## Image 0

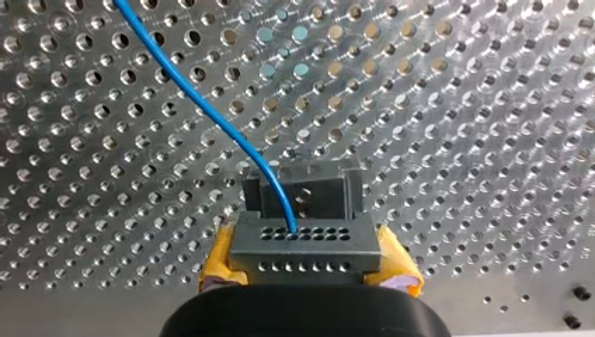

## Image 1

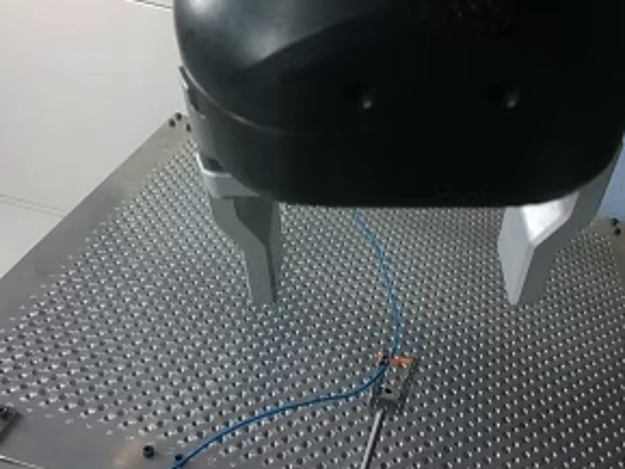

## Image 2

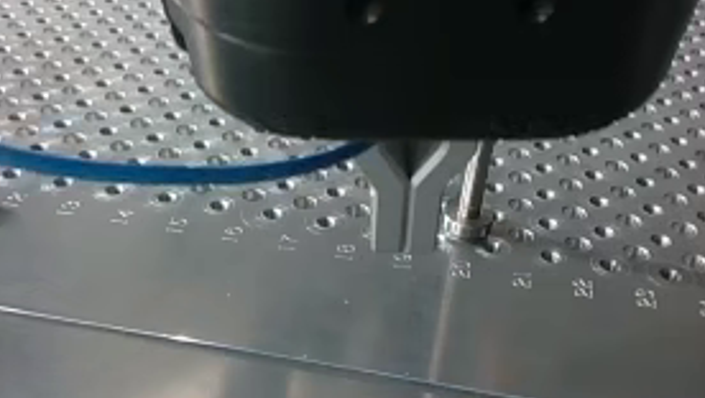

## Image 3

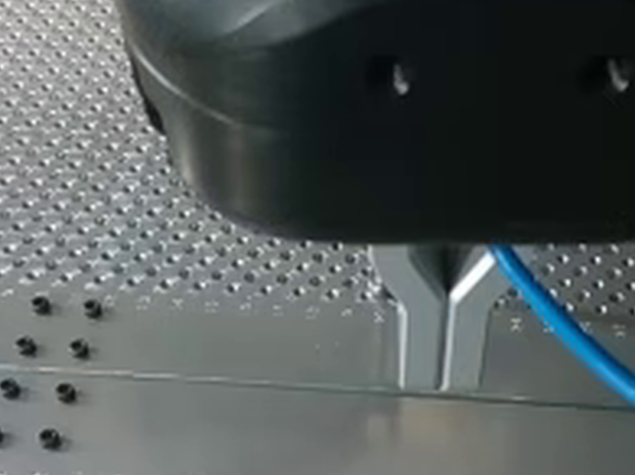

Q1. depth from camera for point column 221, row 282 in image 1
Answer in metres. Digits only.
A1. 0.825

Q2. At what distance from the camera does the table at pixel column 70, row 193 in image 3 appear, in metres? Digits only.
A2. 0.654

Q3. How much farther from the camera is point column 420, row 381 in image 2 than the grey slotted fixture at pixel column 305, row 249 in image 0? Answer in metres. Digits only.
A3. 0.102

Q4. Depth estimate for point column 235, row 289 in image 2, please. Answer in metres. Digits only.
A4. 0.245

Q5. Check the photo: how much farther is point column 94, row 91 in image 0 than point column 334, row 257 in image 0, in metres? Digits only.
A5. 0.136

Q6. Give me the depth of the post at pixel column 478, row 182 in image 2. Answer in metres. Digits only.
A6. 0.268

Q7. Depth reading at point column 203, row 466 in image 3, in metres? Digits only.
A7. 0.506

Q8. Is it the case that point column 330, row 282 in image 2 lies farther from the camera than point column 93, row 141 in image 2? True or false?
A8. False.

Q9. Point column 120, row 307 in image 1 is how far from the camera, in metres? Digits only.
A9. 0.764

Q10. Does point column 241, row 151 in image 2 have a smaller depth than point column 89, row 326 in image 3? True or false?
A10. True.

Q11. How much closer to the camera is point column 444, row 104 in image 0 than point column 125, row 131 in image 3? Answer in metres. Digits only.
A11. 0.440

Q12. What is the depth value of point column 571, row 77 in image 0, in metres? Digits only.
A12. 0.252

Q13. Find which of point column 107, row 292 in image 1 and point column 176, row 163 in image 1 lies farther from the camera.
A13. point column 176, row 163 in image 1

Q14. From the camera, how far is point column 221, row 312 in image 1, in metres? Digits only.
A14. 0.780

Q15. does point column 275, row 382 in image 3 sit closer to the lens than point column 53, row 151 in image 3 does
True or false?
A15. True.

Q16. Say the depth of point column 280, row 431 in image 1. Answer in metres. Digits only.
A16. 0.649

